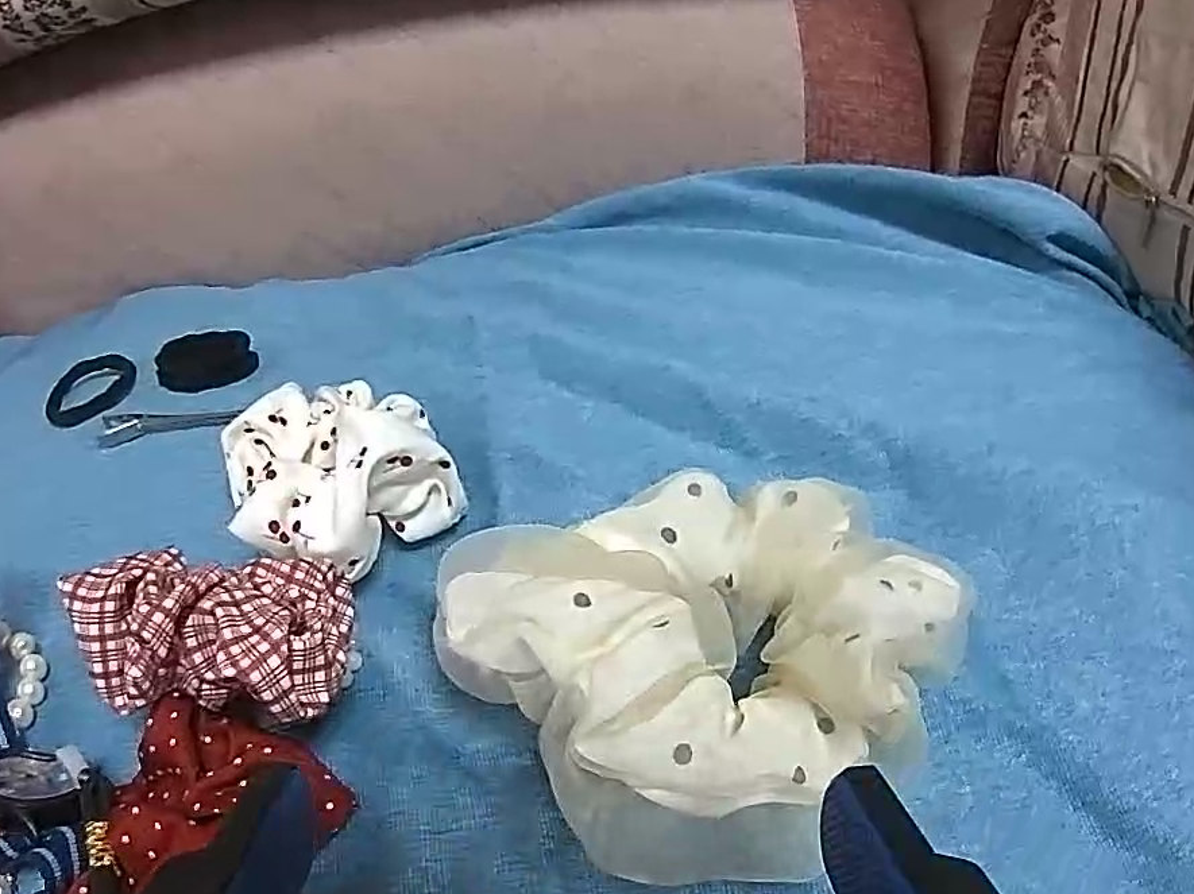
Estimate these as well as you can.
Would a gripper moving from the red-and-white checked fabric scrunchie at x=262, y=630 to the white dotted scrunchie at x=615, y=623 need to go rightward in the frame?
Yes.
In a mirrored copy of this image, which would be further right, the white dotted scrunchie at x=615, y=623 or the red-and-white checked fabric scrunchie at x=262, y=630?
The red-and-white checked fabric scrunchie.
